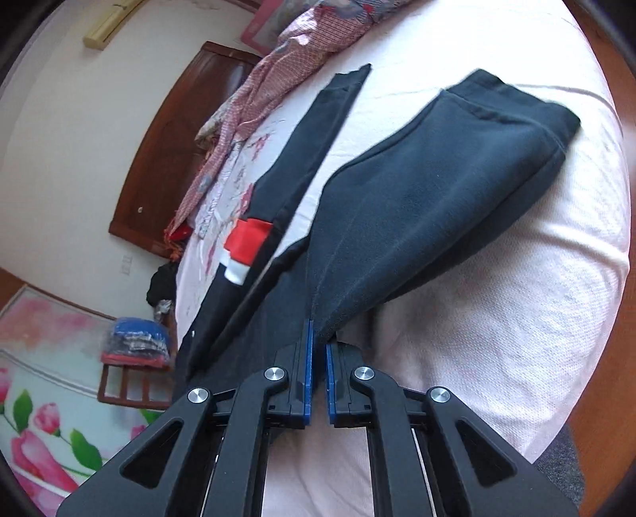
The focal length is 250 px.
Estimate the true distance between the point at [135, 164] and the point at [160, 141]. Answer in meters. 0.25 meters or so.
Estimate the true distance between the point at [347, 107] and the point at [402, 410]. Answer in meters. 0.36 meters or so.
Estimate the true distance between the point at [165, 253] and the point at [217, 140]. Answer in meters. 0.93 meters or so.
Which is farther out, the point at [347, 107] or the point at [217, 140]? The point at [217, 140] is further.
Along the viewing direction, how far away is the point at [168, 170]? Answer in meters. Depth: 1.46 meters.
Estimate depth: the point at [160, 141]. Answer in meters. That's 1.36 meters.
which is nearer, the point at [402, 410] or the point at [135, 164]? That would be the point at [402, 410].
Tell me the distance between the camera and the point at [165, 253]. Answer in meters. About 1.62 meters from the camera.
